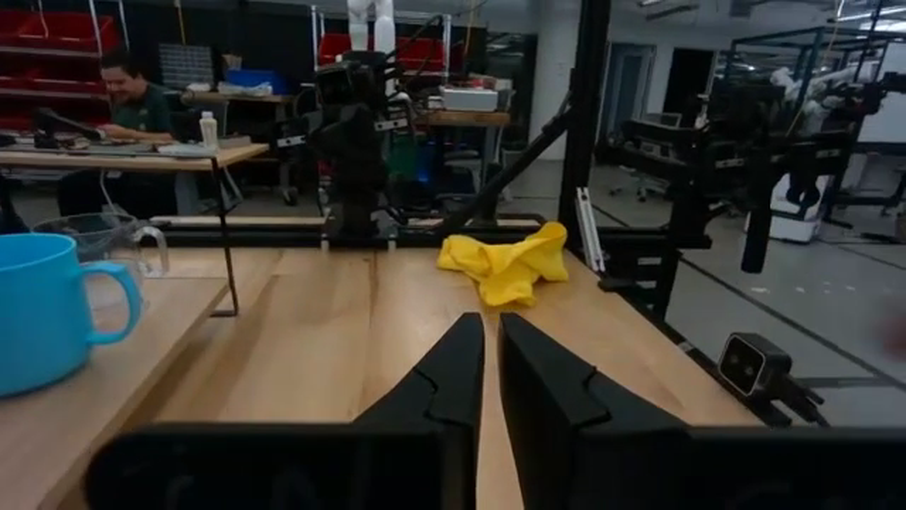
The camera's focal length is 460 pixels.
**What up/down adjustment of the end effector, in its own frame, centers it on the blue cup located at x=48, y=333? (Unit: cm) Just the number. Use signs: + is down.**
9.7

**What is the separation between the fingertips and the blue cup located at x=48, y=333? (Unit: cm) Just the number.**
35.0

